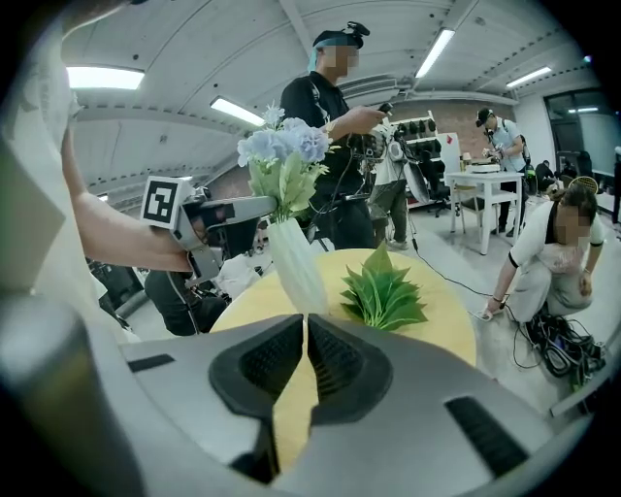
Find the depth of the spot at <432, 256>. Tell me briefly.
The spot at <432, 256> appears at a camera distance of 1.337 m.

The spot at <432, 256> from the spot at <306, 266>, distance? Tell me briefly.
The 3D distance between the spot at <432, 256> and the spot at <306, 266> comes to 1.760 m.

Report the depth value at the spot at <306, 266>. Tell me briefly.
In this image, the depth of the spot at <306, 266> is roughly 0.201 m.

